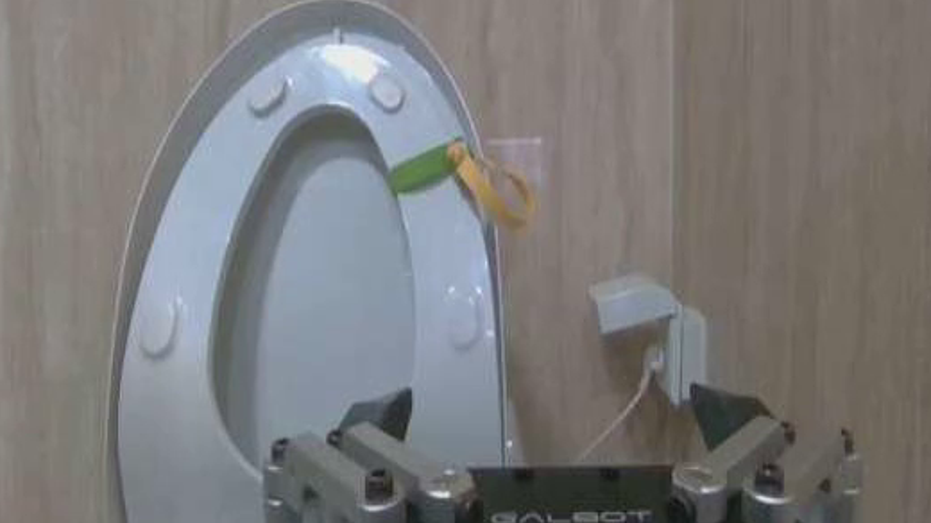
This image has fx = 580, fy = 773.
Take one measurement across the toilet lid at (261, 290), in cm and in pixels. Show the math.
Physical span ≈ 36.6 cm
Edges: (119, 297), (496, 280)
Span in the image = √((496 − 119)² + (297 − 280)²) = 377 px
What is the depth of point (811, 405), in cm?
56.9
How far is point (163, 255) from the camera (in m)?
0.574
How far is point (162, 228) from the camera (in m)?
0.580
